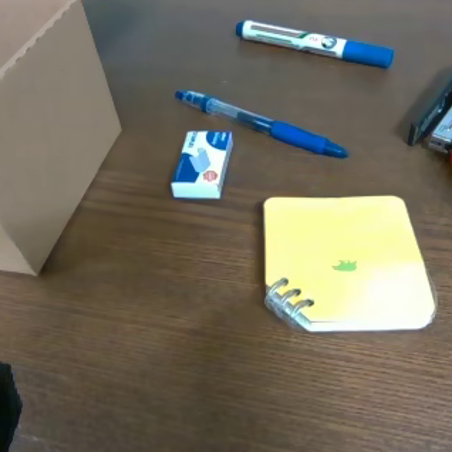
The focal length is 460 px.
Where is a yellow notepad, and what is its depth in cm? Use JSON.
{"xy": [343, 250], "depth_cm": 24.5}
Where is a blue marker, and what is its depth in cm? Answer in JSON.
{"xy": [351, 51], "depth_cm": 37.4}
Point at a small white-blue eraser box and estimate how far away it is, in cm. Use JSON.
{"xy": [201, 172], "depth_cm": 29.0}
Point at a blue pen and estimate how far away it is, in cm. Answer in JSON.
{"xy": [282, 131], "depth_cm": 31.8}
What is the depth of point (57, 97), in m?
0.264
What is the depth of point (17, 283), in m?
0.264
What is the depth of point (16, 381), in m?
0.226
